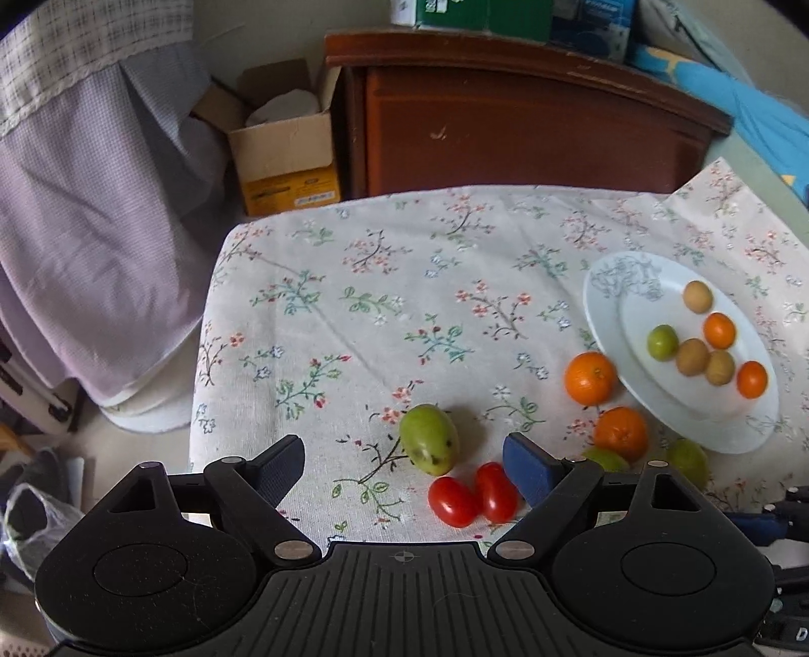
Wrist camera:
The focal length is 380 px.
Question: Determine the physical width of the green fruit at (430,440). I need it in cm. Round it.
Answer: 3 cm

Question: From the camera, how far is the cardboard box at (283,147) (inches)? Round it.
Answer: 15 in

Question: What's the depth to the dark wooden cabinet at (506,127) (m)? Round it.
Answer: 0.30 m

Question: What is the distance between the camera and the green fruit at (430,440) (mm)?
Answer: 173 mm

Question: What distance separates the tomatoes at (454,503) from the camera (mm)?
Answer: 161 mm

